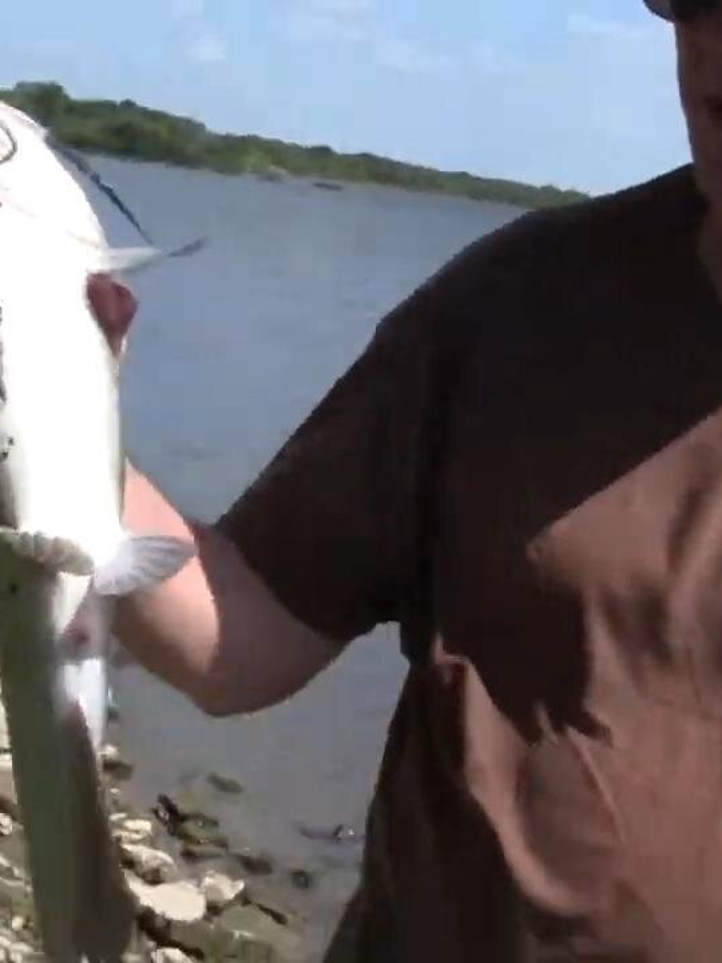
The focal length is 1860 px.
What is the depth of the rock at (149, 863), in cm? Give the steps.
Edges: (121, 854), (179, 873)
True size ≈ 22.3 cm
Size in pixels = sqrt((179 - 121)^2 + (873 - 854)^2) = 61 px
Depth = focal length * true size / size in pixels = 1860 * 22.3 / 61 = 680.0 cm
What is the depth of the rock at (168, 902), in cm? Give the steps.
Edges: (136, 903), (207, 901)
True size ≈ 24.3 cm
Size in pixels = sqrt((207 - 136)^2 + (903 - 901)^2) = 71 px
Depth = focal length * true size / size in pixels = 1860 * 24.3 / 71 = 636.6 cm
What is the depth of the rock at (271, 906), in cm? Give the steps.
Edges: (244, 888), (297, 920)
True size ≈ 23.1 cm
Size in pixels = sqrt((297 - 244)^2 + (920 - 888)^2) = 62 px
Depth = focal length * true size / size in pixels = 1860 * 23.1 / 62 = 693.0 cm
